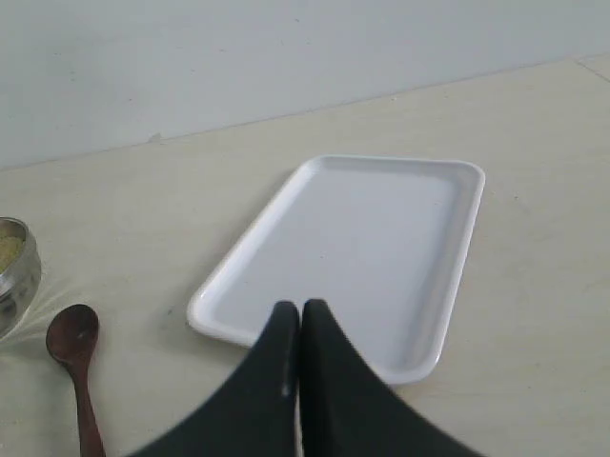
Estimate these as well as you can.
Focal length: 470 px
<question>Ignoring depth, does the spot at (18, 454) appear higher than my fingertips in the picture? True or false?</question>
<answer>false</answer>
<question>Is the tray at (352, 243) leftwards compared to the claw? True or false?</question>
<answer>false</answer>
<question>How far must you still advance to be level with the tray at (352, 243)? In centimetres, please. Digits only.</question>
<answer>27.9</answer>
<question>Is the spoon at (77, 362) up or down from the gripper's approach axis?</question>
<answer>down</answer>
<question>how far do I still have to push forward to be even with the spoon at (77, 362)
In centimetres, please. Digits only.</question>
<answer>19.7</answer>
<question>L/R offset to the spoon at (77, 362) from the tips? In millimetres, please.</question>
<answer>left: 168</answer>
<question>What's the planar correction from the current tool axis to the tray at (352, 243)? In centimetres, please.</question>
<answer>right: 4.7 / down: 10.3</answer>
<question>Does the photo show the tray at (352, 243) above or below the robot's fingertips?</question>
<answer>above</answer>
